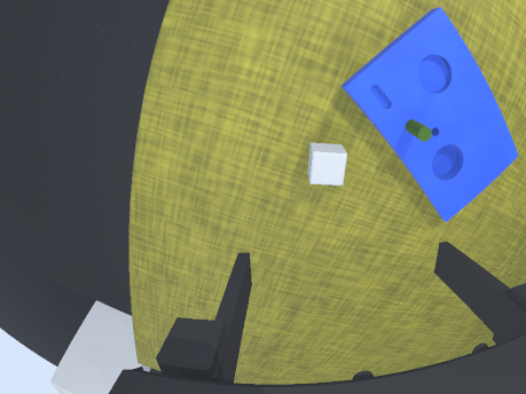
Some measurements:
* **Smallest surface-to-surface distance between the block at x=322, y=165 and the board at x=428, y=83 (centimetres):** 3.4
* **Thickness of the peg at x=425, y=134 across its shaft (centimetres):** 1.2
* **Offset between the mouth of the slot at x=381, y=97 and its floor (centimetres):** 0.4
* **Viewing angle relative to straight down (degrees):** 28
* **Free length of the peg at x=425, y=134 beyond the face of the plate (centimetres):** 2.7
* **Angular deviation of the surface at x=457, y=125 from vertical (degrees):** 90
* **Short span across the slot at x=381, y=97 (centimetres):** 0.9
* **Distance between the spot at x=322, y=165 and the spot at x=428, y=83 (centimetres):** 12.2
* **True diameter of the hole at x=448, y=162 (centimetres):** 3.7
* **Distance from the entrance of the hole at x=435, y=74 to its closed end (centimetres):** 0.8
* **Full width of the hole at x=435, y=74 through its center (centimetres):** 3.5
